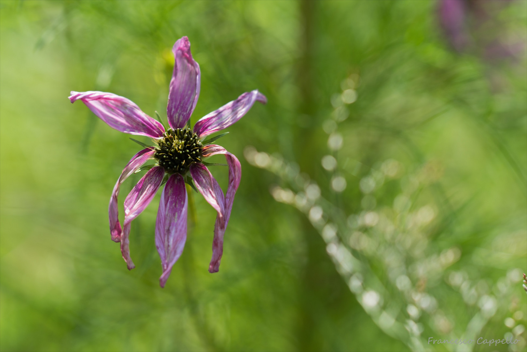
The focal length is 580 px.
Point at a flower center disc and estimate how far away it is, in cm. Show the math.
Position in the image: (178, 150)
Edges: (159, 164), (197, 135)
Apparent size = sqrt((197 - 159)^2 + (164 - 135)^2) = 48 px
Actual size ≈ 1.3 cm
Distance from the camera = focal length * actual size / apparent size = 580 * 1.3 / 48 = 15.7 cm
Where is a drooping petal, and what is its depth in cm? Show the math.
Position in the image: (228, 202)
Edges: (216, 271), (227, 151)
Apparent size = sqrt((227 - 216)^2 + (271 - 151)^2) = 121 px
Actual size ≈ 2.8 cm
Distance from the camera = focal length * actual size / apparent size = 580 * 2.8 / 121 = 13.4 cm
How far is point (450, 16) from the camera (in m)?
0.202
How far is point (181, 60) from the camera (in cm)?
14.6
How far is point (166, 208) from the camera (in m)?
0.140
